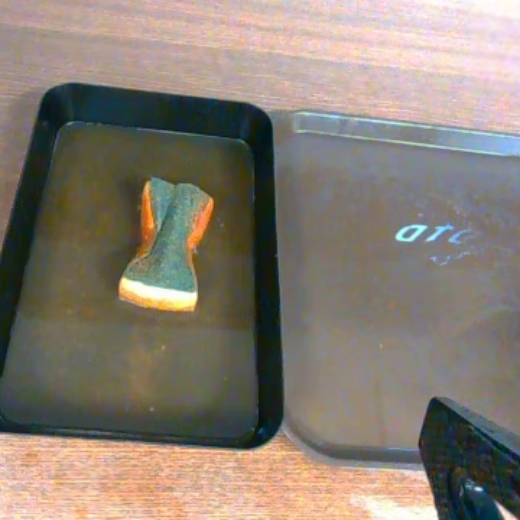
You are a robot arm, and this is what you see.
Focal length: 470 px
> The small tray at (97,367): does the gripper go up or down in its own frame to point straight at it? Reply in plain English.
In the gripper's frame, pointing straight at the small tray at (97,367) requires the gripper to move down.
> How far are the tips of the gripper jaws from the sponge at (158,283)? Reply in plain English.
The straight-line distance between the gripper tips and the sponge is 22.5 centimeters.
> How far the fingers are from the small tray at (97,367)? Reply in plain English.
Right now, the small tray at (97,367) is 23.6 centimeters from the gripper tips.
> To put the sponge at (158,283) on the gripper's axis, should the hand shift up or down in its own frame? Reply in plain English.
To aim directly at the sponge at (158,283), the end effector must shift, in its own frame, down.
